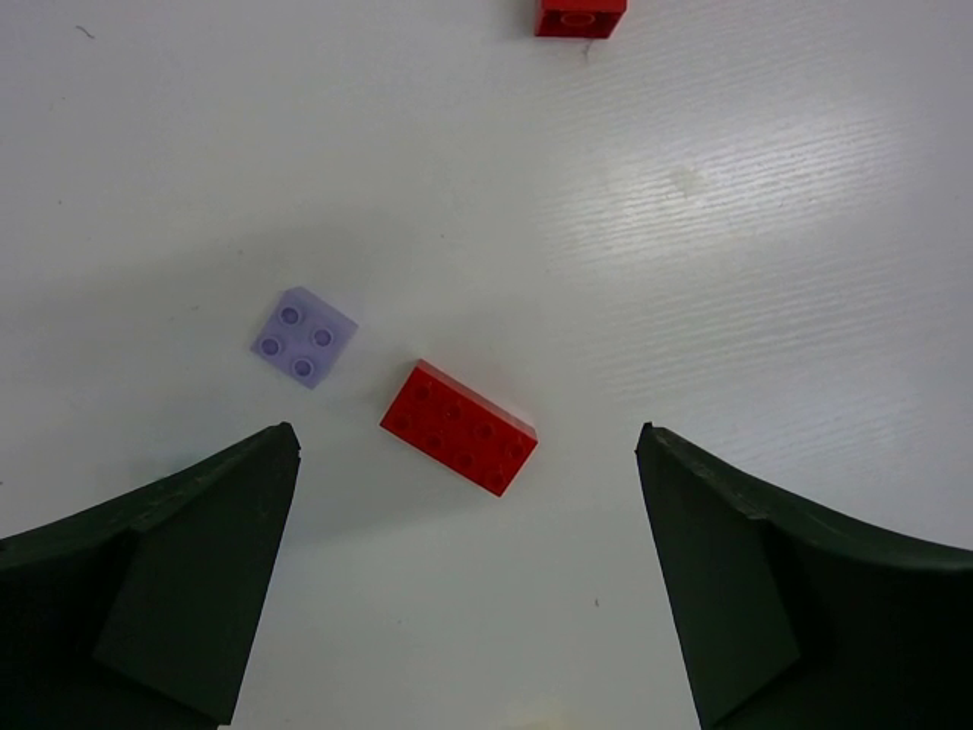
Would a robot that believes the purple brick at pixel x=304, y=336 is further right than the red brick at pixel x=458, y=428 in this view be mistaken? yes
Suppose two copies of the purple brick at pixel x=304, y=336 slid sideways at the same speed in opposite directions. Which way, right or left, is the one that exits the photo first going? left
